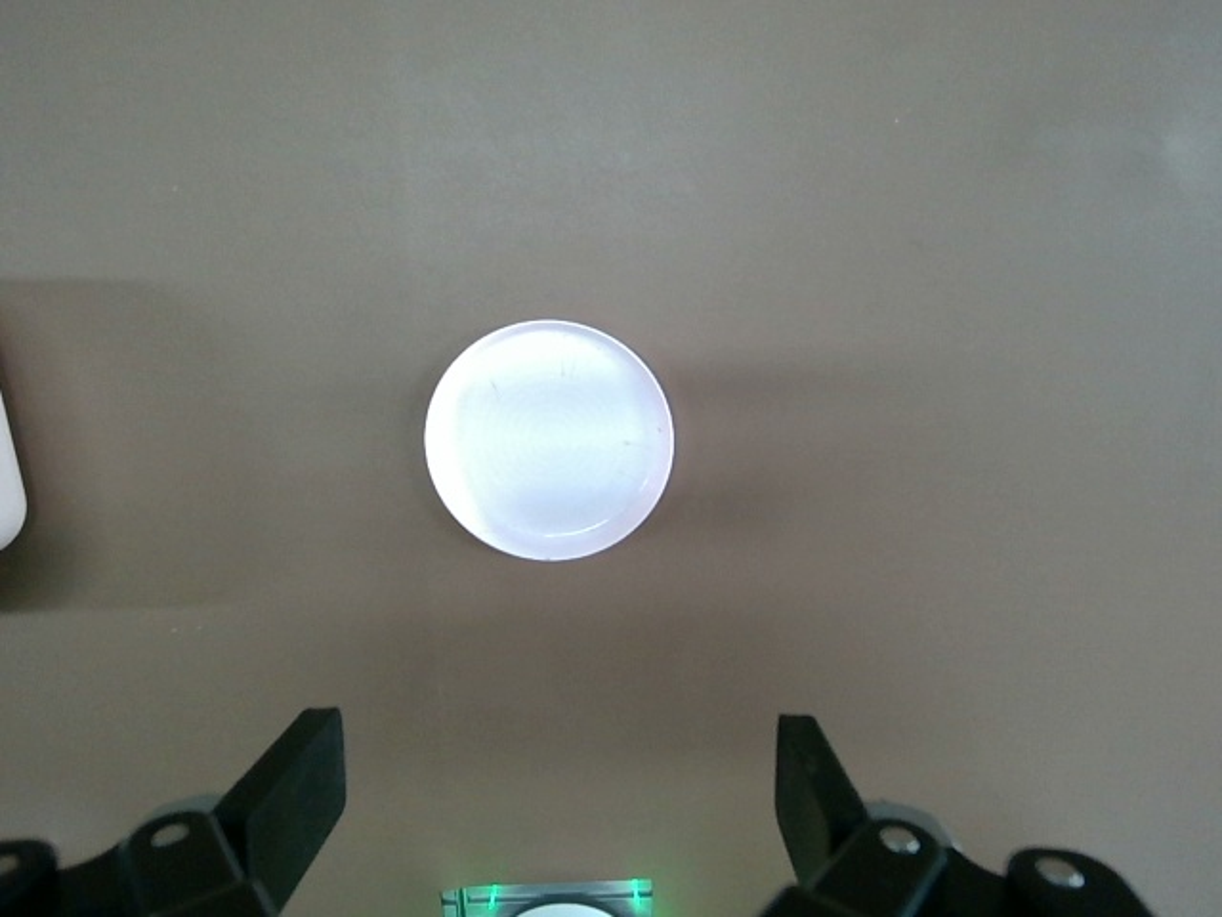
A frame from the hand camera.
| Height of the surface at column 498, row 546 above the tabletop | 18 millimetres. |
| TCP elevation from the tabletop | 415 millimetres. |
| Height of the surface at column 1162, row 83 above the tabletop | 0 millimetres. |
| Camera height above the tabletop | 557 millimetres. |
